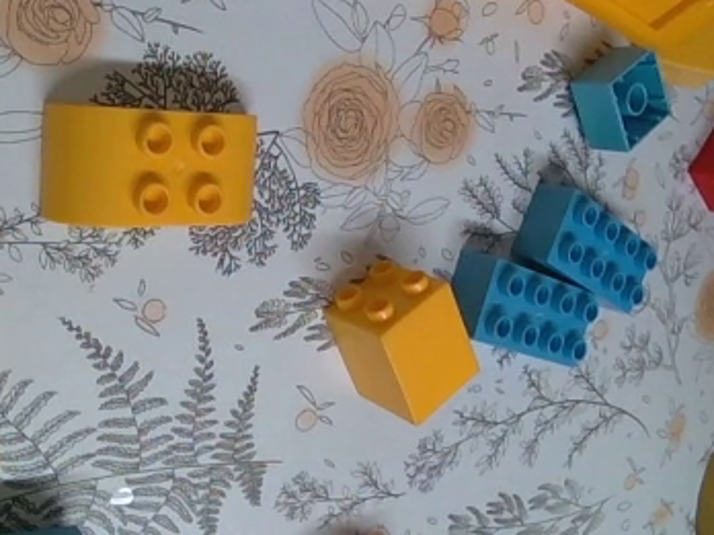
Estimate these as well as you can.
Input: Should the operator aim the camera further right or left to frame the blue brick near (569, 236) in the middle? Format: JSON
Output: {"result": "right"}
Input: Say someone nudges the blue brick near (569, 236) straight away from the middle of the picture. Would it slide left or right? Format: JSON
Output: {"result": "right"}
